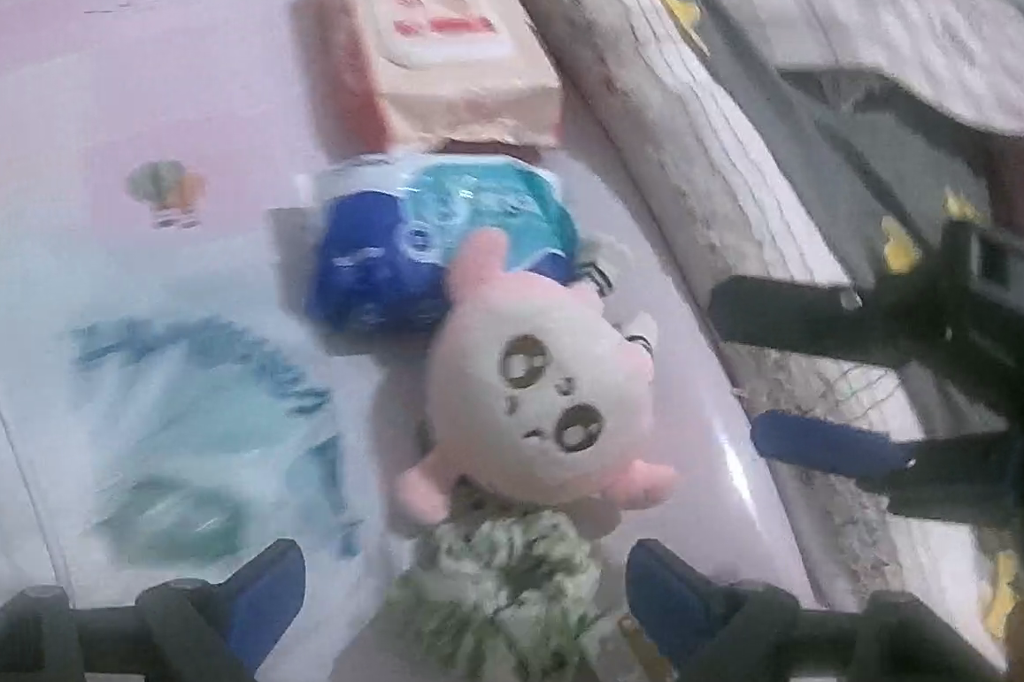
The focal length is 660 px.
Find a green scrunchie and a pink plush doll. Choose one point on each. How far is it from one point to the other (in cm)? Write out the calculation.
Green scrunchie: pixel (504, 600), depth: about 24.7 cm
Pink plush doll: pixel (540, 405), depth: about 23.9 cm
Gap in the image plane: about 7.5 cm
Depth gap = 24.7 - 23.9 = 0.8 cm
Total distance = sqrt(gap in the image plane^2 + depth gap^2) = sqrt(7.5^2 + 0.8^2) = 7.5 cm
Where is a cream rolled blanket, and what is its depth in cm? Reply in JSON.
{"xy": [646, 87], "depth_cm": 32.7}
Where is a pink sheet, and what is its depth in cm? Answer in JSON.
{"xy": [62, 104], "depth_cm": 32.0}
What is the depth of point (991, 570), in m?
0.32
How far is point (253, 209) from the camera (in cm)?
32.2
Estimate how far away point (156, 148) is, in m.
0.32
